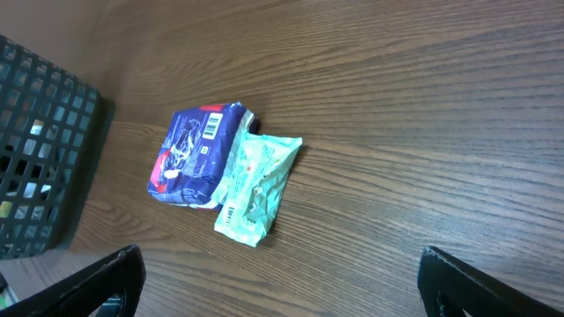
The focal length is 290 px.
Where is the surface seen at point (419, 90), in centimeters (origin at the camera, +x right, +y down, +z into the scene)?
(13.6, -6.5, 27.4)

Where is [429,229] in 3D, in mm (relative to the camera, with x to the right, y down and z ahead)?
(126, 61, 238)

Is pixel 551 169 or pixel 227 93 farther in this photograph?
pixel 227 93

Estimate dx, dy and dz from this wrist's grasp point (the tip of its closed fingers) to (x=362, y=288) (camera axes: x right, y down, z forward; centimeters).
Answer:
(7.4, 8.2, 15.8)

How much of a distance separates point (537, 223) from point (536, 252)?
0.020 metres

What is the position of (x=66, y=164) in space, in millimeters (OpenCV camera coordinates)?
(-409, 14, 543)

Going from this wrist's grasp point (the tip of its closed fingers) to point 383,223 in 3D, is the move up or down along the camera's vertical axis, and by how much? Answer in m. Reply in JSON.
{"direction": "down", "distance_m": 0.025}

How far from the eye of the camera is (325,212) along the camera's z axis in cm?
29.2

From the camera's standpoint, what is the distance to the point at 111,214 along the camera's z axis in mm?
513

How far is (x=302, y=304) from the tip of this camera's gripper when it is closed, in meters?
0.215

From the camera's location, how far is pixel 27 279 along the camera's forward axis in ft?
2.062

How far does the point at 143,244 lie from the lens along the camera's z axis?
439 millimetres

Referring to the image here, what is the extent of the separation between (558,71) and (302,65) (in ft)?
0.793

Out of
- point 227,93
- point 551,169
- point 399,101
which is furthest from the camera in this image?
point 227,93

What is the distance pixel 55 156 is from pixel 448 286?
0.648 metres

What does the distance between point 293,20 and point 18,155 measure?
506 millimetres

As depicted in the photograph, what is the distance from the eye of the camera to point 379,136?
284 millimetres

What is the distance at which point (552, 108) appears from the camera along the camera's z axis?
0.708ft

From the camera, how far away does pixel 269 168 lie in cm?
30.7

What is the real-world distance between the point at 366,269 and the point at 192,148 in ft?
0.761

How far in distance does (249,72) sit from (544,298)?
38.3cm

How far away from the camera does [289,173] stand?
0.329m

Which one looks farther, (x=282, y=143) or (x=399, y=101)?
(x=282, y=143)

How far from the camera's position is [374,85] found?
0.302 meters

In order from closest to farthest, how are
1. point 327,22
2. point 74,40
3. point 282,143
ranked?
1. point 282,143
2. point 327,22
3. point 74,40

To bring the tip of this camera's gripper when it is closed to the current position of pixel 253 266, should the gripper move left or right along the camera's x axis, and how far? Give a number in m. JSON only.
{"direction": "left", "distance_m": 0.029}

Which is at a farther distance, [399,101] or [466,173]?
[399,101]
